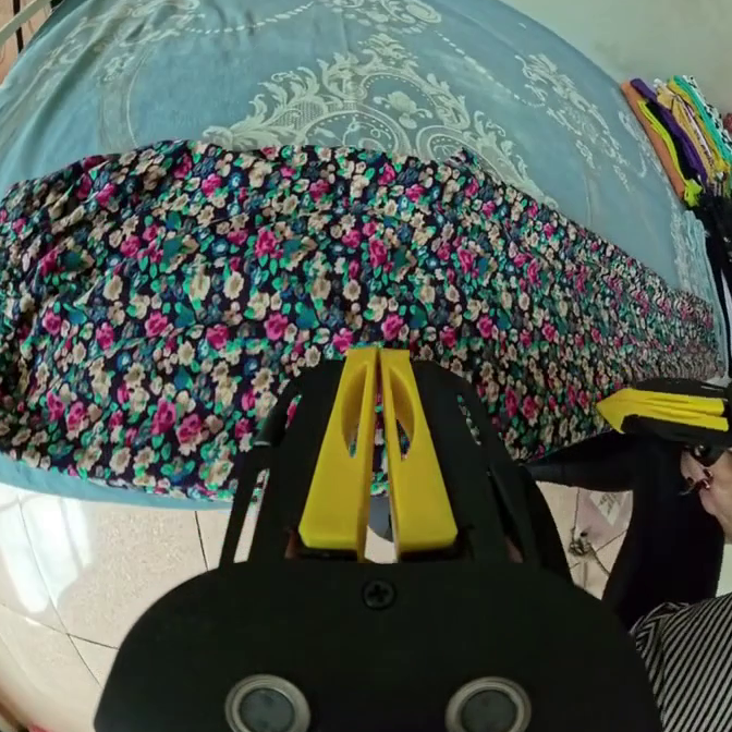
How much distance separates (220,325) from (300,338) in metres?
0.051

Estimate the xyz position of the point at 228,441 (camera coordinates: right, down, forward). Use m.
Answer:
(-0.082, 0.045, 0.171)

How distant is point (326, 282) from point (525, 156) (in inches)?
12.16

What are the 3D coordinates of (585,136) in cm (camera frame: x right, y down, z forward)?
(36.5, -38.9, 34.7)

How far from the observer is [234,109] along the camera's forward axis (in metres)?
0.205

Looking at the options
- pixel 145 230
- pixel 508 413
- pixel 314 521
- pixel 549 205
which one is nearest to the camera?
pixel 314 521

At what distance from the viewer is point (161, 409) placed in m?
0.161

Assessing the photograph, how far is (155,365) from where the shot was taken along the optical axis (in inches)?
6.43

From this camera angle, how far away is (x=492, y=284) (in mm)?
236

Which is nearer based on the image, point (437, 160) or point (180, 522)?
point (437, 160)

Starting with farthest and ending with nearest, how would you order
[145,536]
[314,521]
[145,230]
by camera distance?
1. [145,536]
2. [145,230]
3. [314,521]

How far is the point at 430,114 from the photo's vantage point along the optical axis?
0.848ft

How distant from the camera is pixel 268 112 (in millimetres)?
213

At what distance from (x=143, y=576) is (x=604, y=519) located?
1.704 metres

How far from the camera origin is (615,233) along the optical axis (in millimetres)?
326

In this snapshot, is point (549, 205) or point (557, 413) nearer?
point (557, 413)

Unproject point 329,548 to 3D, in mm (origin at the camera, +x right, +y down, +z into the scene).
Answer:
(-9, 41, 62)

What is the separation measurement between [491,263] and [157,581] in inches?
42.97

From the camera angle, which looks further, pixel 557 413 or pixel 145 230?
pixel 557 413

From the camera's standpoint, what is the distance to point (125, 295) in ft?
0.530

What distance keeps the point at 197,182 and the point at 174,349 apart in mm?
120

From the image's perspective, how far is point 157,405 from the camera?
0.526ft

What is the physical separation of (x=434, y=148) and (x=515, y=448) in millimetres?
285
